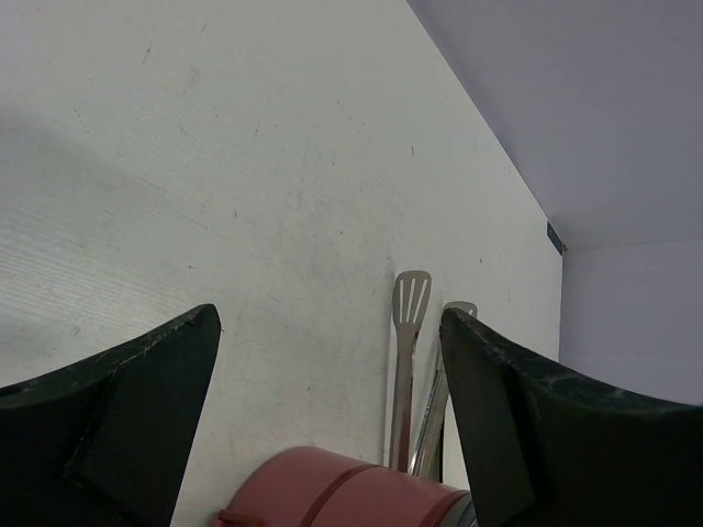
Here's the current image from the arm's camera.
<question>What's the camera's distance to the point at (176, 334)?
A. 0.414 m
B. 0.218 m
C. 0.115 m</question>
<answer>C. 0.115 m</answer>
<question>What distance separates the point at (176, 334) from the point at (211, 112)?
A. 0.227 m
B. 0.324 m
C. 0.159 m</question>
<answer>A. 0.227 m</answer>
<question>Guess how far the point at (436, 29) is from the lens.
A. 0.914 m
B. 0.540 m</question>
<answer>B. 0.540 m</answer>
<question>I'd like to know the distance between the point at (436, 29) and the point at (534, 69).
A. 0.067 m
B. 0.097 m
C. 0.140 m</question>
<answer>C. 0.140 m</answer>
